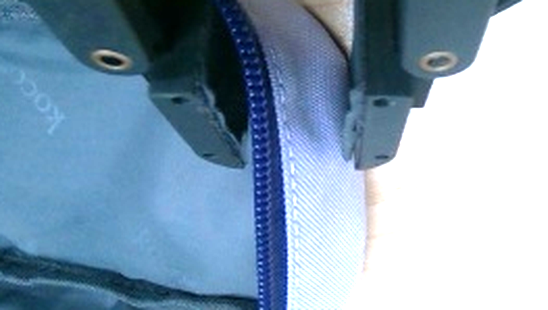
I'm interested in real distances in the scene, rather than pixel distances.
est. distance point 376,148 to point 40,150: 11 cm.
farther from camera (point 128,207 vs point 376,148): Point 128,207.
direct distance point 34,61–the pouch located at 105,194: 5 cm.
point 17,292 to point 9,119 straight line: 7 cm.
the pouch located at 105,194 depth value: 15 cm.
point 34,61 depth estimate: 12 cm.
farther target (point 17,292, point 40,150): Point 17,292.
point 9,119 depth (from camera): 15 cm.
